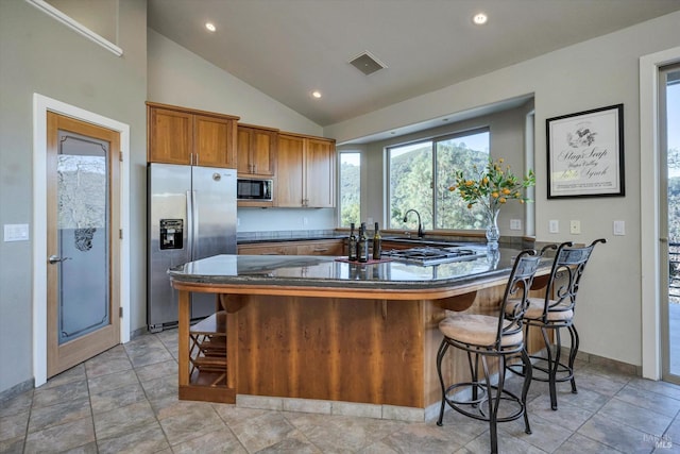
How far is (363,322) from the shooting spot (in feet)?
6.63

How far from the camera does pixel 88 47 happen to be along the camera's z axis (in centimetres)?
293

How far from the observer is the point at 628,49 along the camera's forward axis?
2.60 metres

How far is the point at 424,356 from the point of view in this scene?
1972 millimetres

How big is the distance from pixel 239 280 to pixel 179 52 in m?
4.02

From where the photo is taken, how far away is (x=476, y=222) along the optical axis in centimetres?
436

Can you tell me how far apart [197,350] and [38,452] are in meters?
1.19

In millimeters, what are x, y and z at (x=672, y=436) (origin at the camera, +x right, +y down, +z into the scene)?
(1790, 1128, 1876)

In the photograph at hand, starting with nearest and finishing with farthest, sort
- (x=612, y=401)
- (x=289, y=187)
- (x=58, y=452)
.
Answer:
(x=58, y=452) → (x=612, y=401) → (x=289, y=187)

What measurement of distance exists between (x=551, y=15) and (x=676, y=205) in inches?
66.0

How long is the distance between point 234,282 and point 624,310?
2.90m

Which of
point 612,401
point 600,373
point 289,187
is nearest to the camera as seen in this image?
point 612,401

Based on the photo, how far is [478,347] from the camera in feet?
5.95

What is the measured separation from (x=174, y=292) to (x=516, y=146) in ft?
13.3

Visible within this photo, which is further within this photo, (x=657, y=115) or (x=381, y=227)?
(x=381, y=227)

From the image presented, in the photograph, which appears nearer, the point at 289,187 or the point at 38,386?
the point at 38,386

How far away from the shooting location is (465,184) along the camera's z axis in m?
3.38

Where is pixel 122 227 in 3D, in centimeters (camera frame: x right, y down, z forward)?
(-207, 0, 331)

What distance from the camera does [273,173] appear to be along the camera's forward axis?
4895mm

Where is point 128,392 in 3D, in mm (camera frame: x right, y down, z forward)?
(-1442, 1127, 2367)

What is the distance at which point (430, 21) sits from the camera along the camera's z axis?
307 centimetres

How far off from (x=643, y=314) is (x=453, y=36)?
273cm
